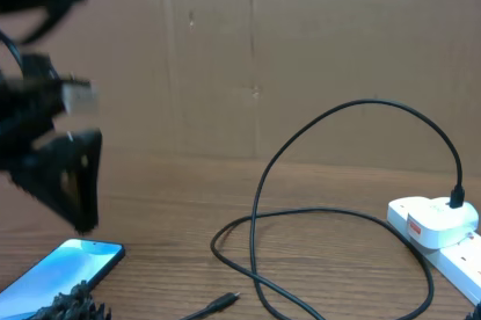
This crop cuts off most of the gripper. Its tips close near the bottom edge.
Query: The phone at (82,259), left or right of the fingertips, and how much?
a) 8.8 inches to the right b) 8.8 inches to the left
Result: b
Query: On which side, left or right, of the fingers is the white adapter at (438,227)?
a) right b) left
Result: a
Query: If I'm looking through this camera, how far away is the white adapter at (438,227)?
a) 2.6 inches b) 4.6 inches c) 14.5 inches d) 8.2 inches
Result: c
